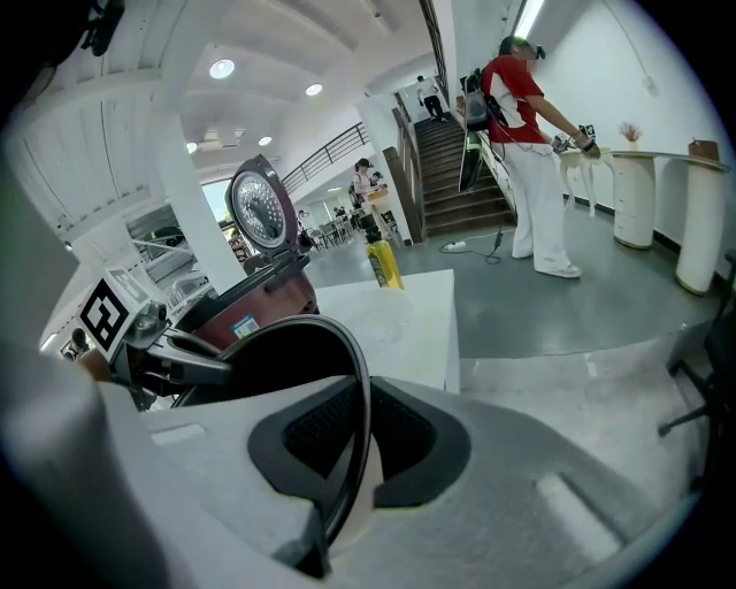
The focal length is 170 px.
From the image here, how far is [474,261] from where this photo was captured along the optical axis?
1393 millimetres

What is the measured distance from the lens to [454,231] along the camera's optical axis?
2.135 metres

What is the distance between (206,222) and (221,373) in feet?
5.064

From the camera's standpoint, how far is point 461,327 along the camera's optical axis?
91.8cm

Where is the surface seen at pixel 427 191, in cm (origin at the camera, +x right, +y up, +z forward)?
(108.7, 167.5, 263.9)

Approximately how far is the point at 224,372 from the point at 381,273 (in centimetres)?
33.8

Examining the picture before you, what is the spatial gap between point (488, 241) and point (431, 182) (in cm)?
174.3

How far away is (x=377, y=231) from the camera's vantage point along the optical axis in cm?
36.1

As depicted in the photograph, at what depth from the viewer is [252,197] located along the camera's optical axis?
1.342 ft

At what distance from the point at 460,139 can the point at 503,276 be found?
367.5 centimetres

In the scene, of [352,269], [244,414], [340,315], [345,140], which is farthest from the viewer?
[345,140]

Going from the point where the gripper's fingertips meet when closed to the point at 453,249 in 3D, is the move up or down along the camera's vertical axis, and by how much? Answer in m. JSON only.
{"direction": "up", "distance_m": 0.493}

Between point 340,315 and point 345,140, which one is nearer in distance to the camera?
point 340,315

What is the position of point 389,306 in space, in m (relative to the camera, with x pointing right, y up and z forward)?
(0.061, -0.041, 0.411)

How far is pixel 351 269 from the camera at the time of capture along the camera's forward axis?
268.7 centimetres

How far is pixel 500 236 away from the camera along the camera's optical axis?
1.530m

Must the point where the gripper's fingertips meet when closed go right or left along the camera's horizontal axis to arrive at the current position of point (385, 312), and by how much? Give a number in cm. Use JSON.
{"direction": "right", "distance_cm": 5.9}

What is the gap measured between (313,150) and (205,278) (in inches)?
246.03

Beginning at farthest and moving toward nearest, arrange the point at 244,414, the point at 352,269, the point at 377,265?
the point at 352,269 → the point at 377,265 → the point at 244,414

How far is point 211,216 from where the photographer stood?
106.8cm

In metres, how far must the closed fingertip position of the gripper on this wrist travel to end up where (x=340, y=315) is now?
0.361

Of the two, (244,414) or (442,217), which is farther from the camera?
(442,217)

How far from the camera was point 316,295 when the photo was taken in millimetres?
666

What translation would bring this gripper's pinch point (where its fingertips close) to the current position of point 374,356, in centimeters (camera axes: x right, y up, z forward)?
(2.6, -6.5, 19.0)

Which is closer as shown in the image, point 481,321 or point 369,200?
point 481,321

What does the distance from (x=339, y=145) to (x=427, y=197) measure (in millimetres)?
4606

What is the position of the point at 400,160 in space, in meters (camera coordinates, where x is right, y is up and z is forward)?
(0.469, 1.626, 1.867)
